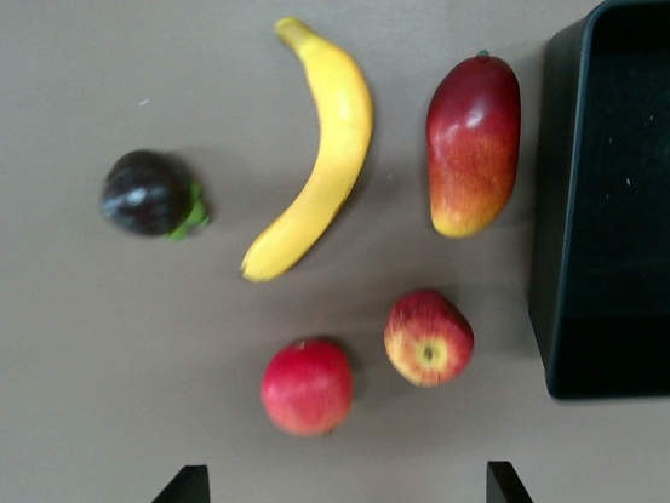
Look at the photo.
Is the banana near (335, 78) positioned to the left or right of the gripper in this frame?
Left.
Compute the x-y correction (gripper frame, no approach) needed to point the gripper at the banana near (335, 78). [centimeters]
2.0 cm left, 19.3 cm up.
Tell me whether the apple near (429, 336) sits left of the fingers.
No.
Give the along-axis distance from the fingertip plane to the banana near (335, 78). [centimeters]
Roughly 16.2 cm.
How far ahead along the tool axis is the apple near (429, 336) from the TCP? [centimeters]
Roughly 19.3 cm.
